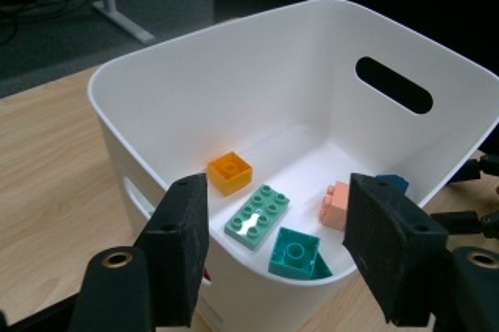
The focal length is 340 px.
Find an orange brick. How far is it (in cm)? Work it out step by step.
Location: (228, 172)
Edges: (221, 155), (238, 188)
Size in pixels = √((238 - 221)² + (188 - 155)²) = 37 px
Real size ≈ 3.7 cm
Depth = focal length · real size / size in pixels = 340 · 3.7 / 37 = 34.0 cm
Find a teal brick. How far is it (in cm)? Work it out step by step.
Location: (295, 253)
Edges: (273, 249), (317, 260)
Size in pixels = √((317 - 273)² + (260 - 249)²) = 45 px
Real size ≈ 3.5 cm
Depth = focal length · real size / size in pixels = 340 · 3.5 / 45 = 26.4 cm
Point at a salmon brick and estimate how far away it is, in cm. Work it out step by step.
Location: (336, 204)
Edges: (331, 227), (336, 180)
Size in pixels = √((336 - 331)² + (227 - 180)²) = 47 px
Real size ≈ 4.3 cm
Depth = focal length · real size / size in pixels = 340 · 4.3 / 47 = 31.1 cm
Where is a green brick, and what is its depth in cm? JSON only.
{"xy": [258, 215], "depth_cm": 30.3}
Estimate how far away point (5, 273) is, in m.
0.259
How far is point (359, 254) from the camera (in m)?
0.094
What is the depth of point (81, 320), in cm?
5.2
